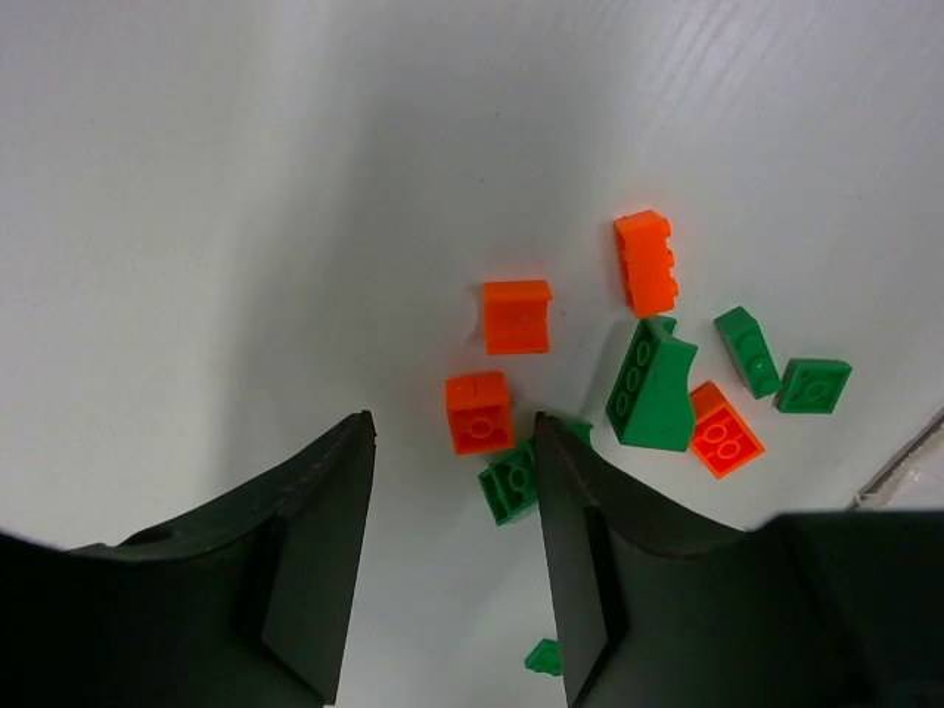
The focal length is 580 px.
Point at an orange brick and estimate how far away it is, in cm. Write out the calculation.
Location: (726, 443)
Edge pixels: (692, 450), (737, 415)
Span in pixels = sqrt((737 - 692)^2 + (450 - 415)^2) = 57 px
True span: about 1.6 cm
Depth = focal length * true span / span in pixels = 580 * 1.6 / 57 = 16.3 cm
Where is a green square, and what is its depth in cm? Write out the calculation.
Location: (814, 382)
Edge pixels: (784, 385), (843, 388)
Span in pixels = sqrt((843 - 784)^2 + (388 - 385)^2) = 59 px
True span: about 1.7 cm
Depth = focal length * true span / span in pixels = 580 * 1.7 / 59 = 16.7 cm
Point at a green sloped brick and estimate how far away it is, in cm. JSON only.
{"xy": [542, 660], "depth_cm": 22.2}
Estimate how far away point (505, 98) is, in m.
0.12
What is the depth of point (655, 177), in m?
0.13
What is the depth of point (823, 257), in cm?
14.4
